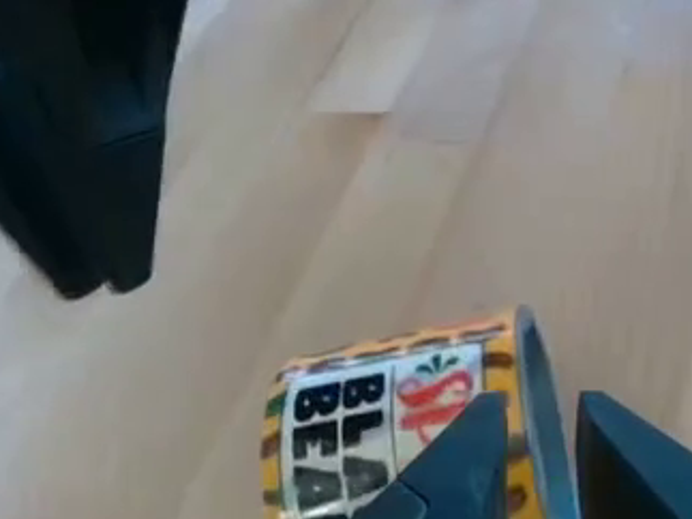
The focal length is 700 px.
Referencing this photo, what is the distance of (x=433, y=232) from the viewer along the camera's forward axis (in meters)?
0.251

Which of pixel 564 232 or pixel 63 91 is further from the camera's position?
pixel 564 232

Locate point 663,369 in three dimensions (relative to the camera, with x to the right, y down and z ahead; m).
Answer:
(0.089, 0.031, 0.183)

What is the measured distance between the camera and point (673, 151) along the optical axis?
22.7cm

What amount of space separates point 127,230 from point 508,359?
3.54 inches

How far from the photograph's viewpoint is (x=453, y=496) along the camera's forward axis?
0.224ft

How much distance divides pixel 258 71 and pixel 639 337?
0.804 feet

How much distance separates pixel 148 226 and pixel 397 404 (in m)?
0.073

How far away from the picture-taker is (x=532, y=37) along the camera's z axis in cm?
29.7

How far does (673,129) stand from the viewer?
0.234 metres

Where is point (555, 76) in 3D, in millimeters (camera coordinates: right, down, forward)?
(85, -75, 276)

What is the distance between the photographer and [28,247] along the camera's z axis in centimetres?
17.0

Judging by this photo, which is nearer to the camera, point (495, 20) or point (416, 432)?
point (416, 432)

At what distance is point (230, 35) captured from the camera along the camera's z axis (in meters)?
0.401

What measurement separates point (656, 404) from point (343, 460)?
9.4 cm

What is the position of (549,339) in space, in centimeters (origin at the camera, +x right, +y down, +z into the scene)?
(6.2, 2.4, 20.4)

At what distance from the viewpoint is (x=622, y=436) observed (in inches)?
3.22

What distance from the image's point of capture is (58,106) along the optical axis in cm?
15.2

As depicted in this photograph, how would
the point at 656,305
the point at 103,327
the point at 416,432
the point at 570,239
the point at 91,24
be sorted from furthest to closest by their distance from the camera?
the point at 103,327 → the point at 570,239 → the point at 656,305 → the point at 91,24 → the point at 416,432

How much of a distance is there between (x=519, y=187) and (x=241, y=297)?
0.112 m

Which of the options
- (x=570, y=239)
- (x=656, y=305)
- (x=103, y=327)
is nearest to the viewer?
(x=656, y=305)

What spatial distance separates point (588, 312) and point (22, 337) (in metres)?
0.231

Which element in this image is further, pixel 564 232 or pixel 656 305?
pixel 564 232
